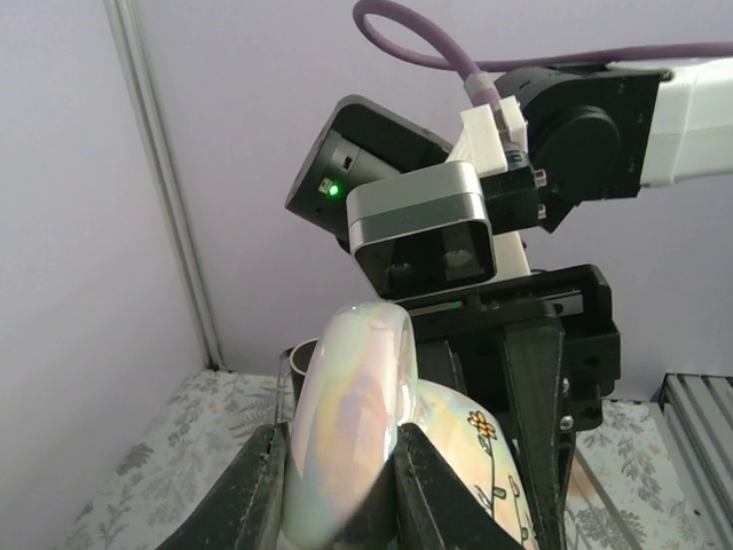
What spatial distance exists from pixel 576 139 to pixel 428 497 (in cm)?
19.4

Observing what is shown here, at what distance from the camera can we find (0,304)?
1.580 feet

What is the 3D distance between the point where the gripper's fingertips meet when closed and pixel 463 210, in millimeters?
80

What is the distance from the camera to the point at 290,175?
2.350 feet

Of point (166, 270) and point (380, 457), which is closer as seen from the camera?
point (380, 457)

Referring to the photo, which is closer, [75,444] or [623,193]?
[623,193]

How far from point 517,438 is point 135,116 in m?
0.700

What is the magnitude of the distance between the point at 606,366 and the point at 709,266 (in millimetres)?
593

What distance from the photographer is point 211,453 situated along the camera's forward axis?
0.673 metres

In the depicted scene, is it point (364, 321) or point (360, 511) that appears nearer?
point (360, 511)

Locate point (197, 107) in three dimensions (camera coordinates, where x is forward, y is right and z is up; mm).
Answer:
(693, -244, 241)

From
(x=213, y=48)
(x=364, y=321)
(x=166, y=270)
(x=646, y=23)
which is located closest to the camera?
(x=364, y=321)

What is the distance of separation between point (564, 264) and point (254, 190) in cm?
45.4

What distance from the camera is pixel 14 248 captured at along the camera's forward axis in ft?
1.626

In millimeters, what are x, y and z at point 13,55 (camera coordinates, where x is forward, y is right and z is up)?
(488, -372, 231)

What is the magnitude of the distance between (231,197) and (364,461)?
2.336 feet

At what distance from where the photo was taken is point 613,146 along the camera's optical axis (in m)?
0.221

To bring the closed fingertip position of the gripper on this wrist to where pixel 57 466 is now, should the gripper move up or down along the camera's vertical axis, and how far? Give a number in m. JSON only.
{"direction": "down", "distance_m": 0.195}

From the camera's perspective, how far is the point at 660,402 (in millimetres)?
751

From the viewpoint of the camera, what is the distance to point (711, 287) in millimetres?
685

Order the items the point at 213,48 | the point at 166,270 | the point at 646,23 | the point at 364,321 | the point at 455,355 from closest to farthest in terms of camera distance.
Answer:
1. the point at 364,321
2. the point at 455,355
3. the point at 646,23
4. the point at 213,48
5. the point at 166,270

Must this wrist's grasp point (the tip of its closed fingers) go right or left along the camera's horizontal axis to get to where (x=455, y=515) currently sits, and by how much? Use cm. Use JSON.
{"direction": "right", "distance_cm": 1.6}

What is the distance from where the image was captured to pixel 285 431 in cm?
9.2

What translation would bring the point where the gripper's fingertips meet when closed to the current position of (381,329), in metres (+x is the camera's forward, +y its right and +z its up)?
(0.010, 0.009, 0.023)

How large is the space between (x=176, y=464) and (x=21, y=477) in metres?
0.193

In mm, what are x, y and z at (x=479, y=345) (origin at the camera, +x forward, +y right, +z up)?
(183, 40, -25)

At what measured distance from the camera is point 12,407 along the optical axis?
1.630 ft
